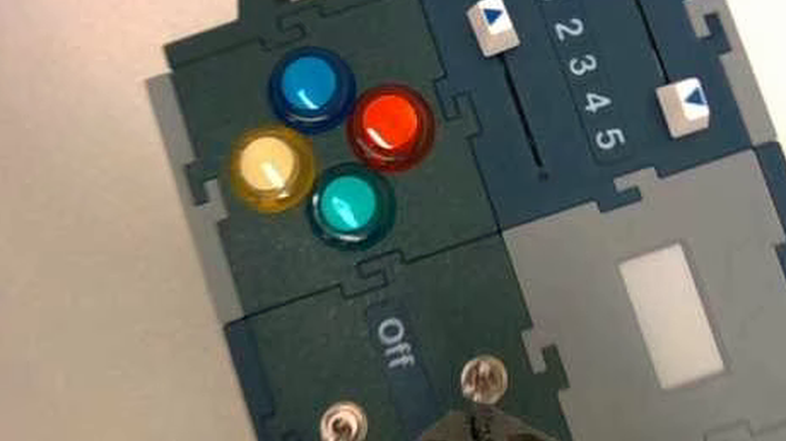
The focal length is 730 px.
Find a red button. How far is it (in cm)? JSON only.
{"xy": [390, 122], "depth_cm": 26.4}
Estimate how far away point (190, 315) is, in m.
0.36
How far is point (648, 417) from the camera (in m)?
0.26
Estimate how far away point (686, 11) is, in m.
0.27
